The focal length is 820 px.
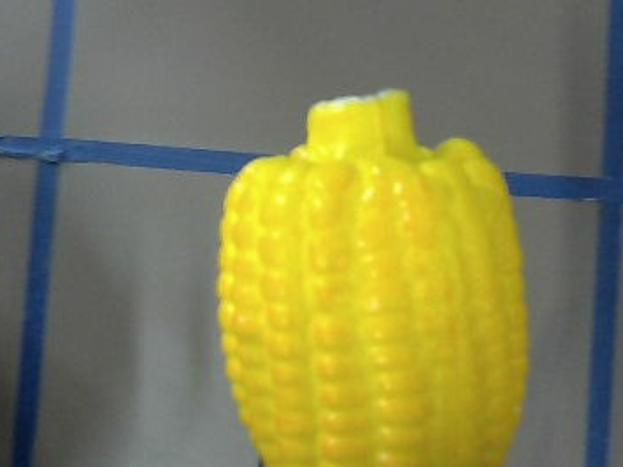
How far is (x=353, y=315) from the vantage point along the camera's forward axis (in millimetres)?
121

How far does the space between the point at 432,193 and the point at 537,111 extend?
9.43 inches

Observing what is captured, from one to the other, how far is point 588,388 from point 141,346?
0.625 ft

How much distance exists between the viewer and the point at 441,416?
0.407 ft

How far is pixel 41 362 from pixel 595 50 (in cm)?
27.3

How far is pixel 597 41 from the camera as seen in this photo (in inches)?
13.52

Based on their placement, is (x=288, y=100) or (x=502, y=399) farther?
(x=288, y=100)

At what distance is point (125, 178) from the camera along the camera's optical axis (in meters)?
0.35

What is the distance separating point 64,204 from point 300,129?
10.8 centimetres

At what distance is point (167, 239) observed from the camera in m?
0.35

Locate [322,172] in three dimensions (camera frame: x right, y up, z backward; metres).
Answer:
(0.002, 0.009, -0.125)

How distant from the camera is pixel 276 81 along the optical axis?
350 mm

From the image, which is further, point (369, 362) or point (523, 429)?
point (523, 429)

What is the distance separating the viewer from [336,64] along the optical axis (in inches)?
13.73

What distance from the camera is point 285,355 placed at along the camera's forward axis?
0.413 feet

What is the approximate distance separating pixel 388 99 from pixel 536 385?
24.4 cm

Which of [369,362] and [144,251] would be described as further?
[144,251]

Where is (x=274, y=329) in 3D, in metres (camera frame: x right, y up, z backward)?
(-0.006, -0.015, -0.126)

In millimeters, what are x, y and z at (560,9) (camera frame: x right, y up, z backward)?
(106, 96, -344)

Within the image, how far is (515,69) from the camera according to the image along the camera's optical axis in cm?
34.5

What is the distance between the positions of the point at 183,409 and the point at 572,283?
0.570 ft
